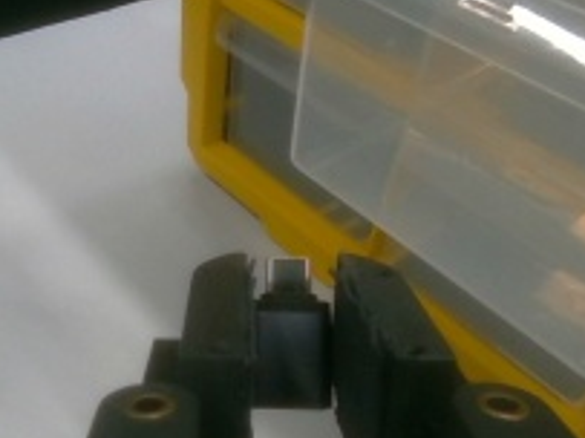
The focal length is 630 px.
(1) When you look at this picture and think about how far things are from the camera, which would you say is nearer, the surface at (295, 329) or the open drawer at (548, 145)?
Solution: The surface at (295, 329).
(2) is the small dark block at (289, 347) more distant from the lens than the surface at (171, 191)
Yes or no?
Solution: No.
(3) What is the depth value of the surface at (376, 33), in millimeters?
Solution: 160 mm.
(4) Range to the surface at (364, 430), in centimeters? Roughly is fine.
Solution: 8 cm.
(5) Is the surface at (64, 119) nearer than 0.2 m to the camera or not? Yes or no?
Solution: No.
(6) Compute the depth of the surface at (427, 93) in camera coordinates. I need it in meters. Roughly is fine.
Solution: 0.16 m.
